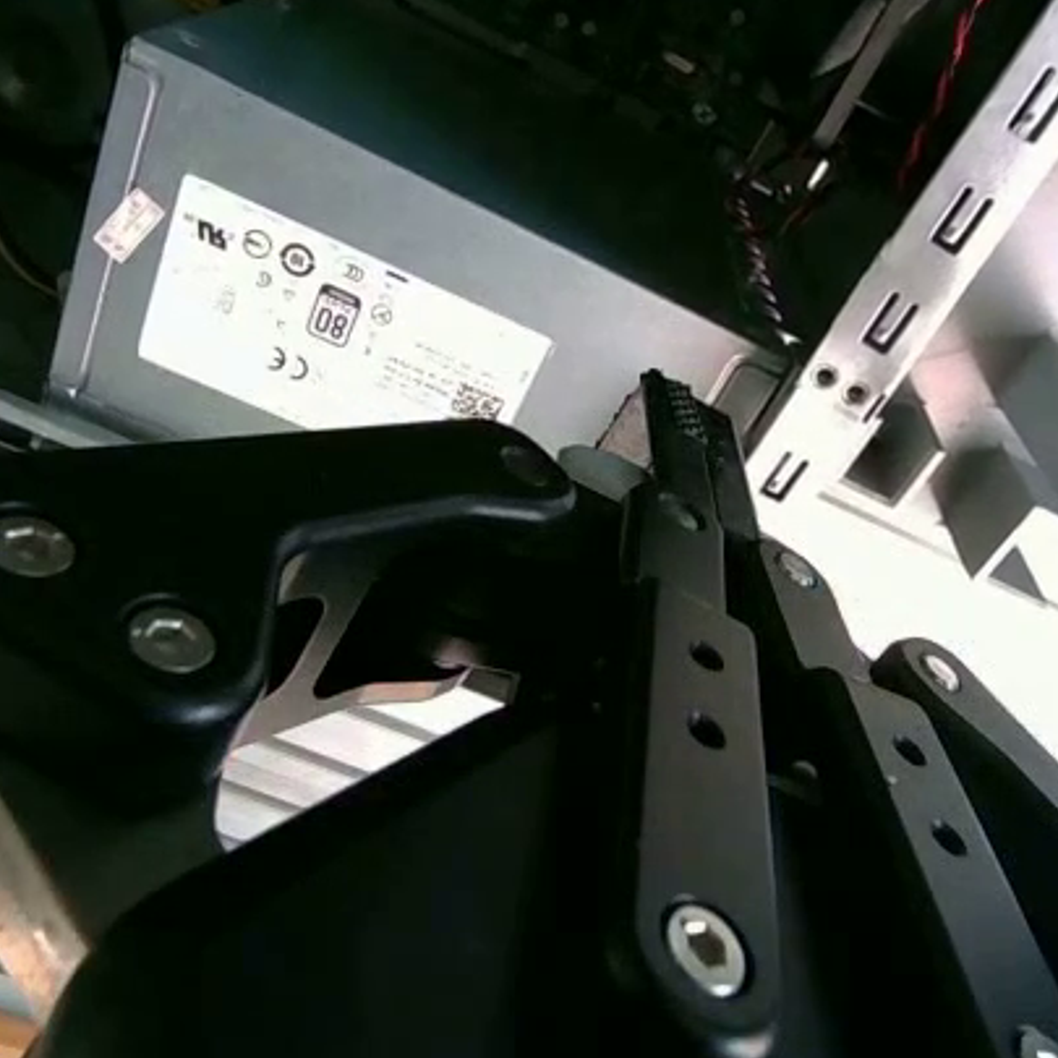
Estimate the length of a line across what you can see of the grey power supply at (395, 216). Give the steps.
True span ≈ 15.1 cm
Edge pixels: (91, 209), (725, 225)
Apparent span = √((725 − 91)² + (225 − 209)²) = 634 px
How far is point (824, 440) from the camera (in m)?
0.206
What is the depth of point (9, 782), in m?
0.070
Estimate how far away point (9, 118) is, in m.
0.336
